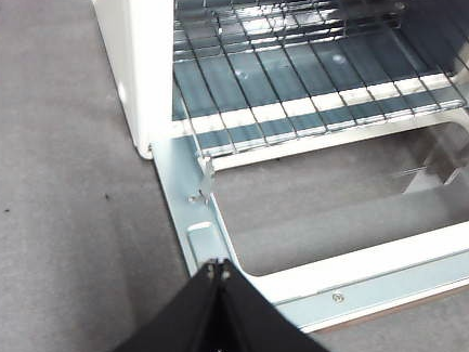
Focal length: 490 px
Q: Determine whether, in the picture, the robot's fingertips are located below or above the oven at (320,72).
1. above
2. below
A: 2
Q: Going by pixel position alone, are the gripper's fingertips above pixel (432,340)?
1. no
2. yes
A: 2
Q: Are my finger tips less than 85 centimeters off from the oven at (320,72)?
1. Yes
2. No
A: 1
